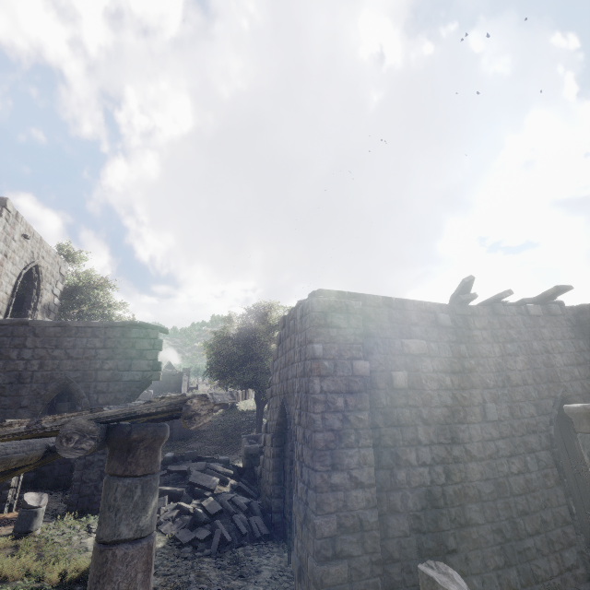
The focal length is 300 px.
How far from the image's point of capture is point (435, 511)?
6.45 metres

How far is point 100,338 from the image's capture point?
1164 cm

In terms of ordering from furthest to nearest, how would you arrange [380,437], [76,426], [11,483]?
[11,483], [380,437], [76,426]

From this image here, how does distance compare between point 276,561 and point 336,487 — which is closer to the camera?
point 336,487

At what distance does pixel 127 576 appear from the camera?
8.33 feet

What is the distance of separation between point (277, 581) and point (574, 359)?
420 inches

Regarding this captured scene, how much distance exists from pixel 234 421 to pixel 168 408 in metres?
26.4

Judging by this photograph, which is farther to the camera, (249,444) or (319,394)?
(249,444)

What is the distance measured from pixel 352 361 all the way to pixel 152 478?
464 cm

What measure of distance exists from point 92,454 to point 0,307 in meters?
6.76

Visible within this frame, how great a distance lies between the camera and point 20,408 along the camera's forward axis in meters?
10.2

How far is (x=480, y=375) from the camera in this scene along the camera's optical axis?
816 cm

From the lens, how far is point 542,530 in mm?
7074

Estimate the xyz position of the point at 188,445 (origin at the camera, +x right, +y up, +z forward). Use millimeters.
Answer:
(-7867, -11137, 21797)

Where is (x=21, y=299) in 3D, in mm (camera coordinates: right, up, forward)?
(-14036, -213, 15148)

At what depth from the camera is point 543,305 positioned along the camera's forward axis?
424 inches

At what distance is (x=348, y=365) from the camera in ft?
21.7

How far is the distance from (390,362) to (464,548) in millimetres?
4099

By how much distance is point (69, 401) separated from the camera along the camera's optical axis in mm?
13250

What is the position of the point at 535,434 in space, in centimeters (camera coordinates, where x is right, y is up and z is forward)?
(651, -379, 800)

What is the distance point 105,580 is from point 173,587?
17.0 ft

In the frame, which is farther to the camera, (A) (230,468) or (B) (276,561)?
(A) (230,468)

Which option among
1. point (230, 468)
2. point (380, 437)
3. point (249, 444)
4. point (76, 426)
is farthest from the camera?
point (249, 444)
